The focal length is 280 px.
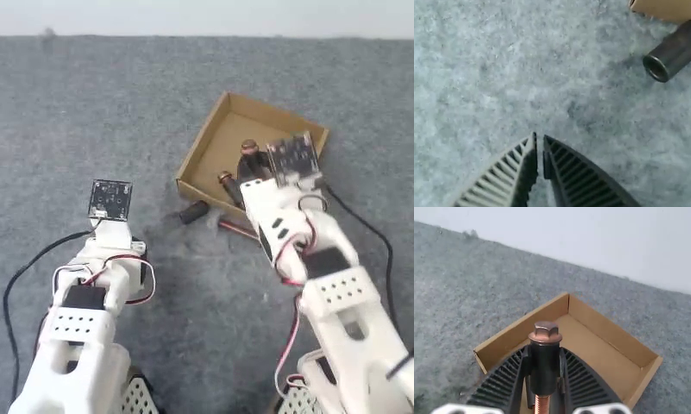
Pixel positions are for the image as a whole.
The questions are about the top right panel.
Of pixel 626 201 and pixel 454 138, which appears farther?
pixel 454 138

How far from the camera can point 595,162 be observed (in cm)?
13.7

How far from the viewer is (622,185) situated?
13.4cm

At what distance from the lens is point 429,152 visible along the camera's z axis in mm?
145

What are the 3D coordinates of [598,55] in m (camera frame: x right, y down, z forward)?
(0.024, -0.025, 0.147)

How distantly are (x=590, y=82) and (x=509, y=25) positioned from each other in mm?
54

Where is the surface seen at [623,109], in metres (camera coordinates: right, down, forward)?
(0.036, 0.003, 0.140)

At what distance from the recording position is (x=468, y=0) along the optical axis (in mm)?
159

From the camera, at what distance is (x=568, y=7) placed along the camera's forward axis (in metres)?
0.153

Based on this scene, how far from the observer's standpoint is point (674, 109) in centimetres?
13.8

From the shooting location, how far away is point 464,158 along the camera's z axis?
0.143 m

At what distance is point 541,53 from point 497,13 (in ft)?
0.108

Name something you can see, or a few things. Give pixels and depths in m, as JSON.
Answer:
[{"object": "loose sleeve", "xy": [677, 51], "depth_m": 0.132}]

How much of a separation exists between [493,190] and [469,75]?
75mm

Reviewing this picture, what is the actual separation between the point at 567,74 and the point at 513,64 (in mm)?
28

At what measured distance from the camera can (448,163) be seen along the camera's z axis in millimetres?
143

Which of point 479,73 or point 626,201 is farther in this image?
point 479,73

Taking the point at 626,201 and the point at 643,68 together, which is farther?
the point at 643,68
